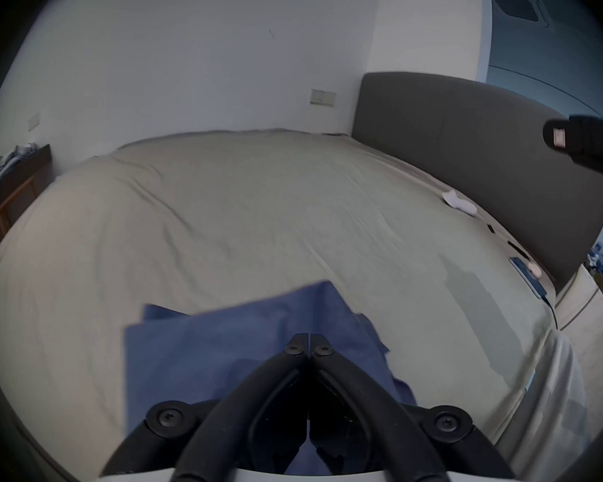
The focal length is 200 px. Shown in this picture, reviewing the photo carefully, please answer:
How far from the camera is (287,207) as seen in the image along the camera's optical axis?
0.40 metres

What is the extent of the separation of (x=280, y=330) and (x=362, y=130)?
1.34 meters

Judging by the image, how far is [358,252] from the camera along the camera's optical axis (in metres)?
0.31

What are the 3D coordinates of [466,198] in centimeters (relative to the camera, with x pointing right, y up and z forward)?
(64.0, 17.3, 60.5)

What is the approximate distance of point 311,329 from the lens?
0.19 metres

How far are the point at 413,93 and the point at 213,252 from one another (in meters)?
1.09

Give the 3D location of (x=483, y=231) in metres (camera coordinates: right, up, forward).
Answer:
(0.539, 0.031, 0.441)

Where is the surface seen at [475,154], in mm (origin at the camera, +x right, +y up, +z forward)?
(651, 337, 531)

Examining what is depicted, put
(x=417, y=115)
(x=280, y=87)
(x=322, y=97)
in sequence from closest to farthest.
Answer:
(x=417, y=115)
(x=280, y=87)
(x=322, y=97)

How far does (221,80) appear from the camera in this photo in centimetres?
87.2

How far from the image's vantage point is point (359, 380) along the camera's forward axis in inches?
2.43

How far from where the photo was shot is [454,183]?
0.65 meters

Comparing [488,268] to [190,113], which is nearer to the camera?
[488,268]

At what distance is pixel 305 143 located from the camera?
92.6cm

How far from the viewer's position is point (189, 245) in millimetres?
277

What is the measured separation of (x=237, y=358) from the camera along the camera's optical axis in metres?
0.16

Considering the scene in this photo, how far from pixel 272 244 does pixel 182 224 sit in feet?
0.55

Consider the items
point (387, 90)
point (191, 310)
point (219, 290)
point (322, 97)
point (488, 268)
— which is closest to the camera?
point (191, 310)

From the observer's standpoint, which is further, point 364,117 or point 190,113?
point 364,117

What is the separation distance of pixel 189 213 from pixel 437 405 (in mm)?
464

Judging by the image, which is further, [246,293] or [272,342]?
[246,293]

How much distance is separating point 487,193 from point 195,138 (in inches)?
52.75

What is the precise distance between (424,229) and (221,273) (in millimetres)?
412
